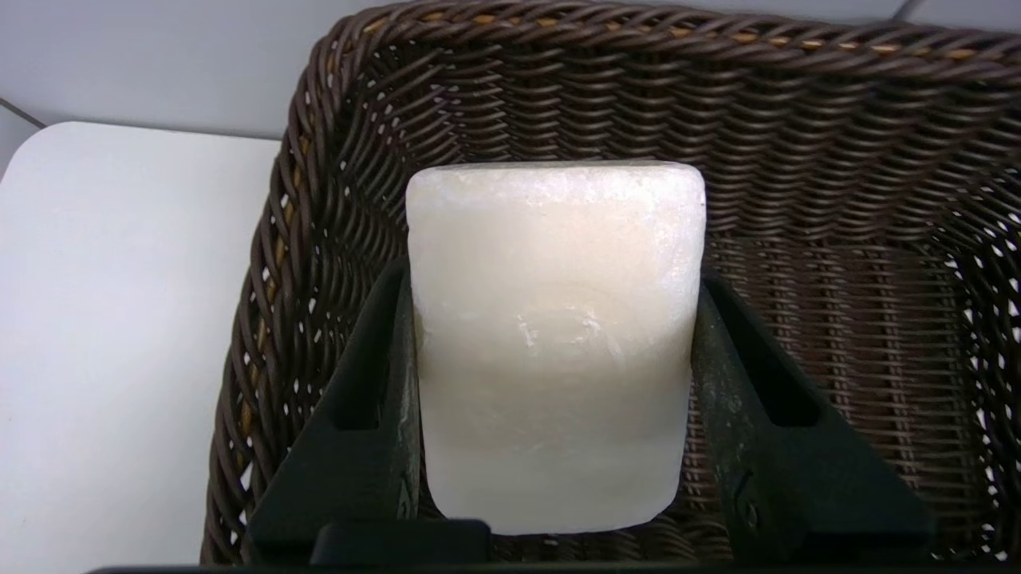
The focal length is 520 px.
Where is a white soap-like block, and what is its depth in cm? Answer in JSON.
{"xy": [554, 245], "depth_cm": 13.1}
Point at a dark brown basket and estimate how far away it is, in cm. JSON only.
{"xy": [845, 126], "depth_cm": 18.1}
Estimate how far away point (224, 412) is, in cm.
13.2
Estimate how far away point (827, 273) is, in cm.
23.7
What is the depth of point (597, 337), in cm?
13.6
